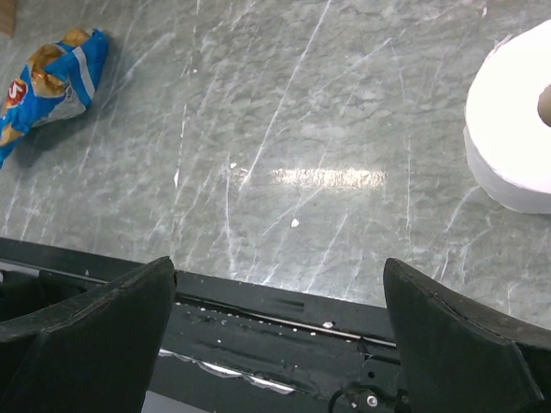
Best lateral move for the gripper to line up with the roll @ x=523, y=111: right.
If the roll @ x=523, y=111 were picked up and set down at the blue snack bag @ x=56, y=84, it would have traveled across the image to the left.
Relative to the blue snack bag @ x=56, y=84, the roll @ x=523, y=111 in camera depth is closer.
